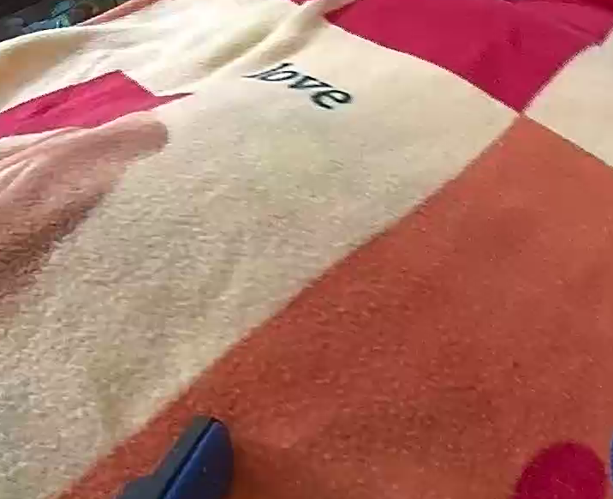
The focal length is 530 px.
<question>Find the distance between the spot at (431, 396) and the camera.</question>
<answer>5.1 inches</answer>
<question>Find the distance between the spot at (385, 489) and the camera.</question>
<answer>4.5 inches</answer>
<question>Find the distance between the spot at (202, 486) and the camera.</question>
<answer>3.8 inches</answer>
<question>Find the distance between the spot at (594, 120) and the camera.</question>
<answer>7.6 inches</answer>
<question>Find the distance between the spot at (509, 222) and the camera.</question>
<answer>6.7 inches</answer>
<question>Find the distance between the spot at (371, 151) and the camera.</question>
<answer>7.2 inches</answer>
